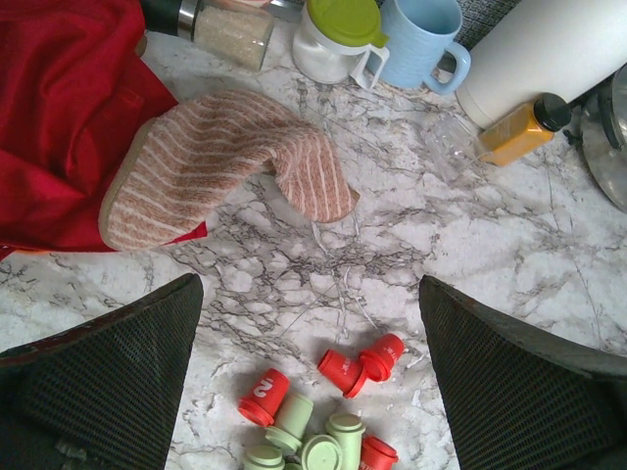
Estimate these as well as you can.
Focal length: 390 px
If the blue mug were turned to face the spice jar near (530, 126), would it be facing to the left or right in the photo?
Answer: right
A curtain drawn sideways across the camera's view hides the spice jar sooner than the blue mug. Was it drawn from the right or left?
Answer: right
